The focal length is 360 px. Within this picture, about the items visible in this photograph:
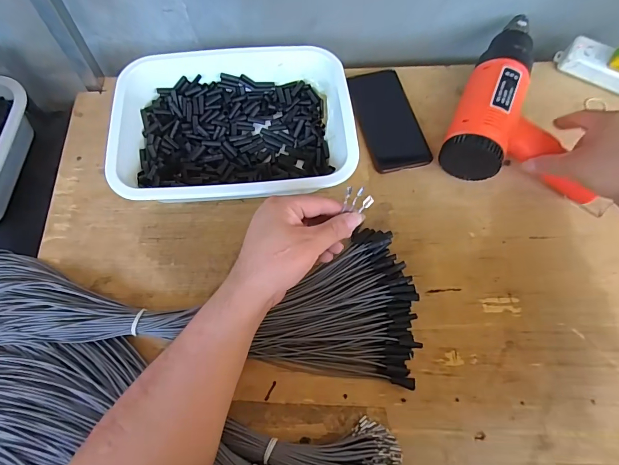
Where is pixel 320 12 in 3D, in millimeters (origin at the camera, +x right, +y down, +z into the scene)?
(15, -343, 575)

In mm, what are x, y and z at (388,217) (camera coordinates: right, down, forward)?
(99, -19, 483)

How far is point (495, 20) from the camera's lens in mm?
588

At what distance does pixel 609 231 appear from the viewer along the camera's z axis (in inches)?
19.11

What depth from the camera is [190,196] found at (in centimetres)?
43.4

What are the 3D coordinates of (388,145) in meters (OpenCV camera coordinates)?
(0.105, -0.118, 0.515)

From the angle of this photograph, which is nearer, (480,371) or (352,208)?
(352,208)

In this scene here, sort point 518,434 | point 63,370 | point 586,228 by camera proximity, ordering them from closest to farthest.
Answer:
1. point 63,370
2. point 518,434
3. point 586,228

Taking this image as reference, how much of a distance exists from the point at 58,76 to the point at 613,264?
870mm

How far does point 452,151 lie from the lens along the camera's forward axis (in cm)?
47.0

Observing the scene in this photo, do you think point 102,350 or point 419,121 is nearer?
point 102,350

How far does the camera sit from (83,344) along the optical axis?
1.233 ft

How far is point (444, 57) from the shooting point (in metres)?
0.630

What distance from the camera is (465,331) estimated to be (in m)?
0.434

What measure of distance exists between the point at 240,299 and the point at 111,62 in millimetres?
499

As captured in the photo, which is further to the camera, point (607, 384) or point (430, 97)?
point (430, 97)

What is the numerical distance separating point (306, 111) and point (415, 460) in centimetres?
42.7

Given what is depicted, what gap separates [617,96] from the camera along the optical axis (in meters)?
0.556

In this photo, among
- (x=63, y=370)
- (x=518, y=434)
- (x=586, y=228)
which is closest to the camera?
(x=63, y=370)

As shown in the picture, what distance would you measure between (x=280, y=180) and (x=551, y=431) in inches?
15.30

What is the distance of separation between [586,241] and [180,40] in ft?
2.049

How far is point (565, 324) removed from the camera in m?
0.445

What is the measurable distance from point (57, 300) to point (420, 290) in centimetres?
42.2
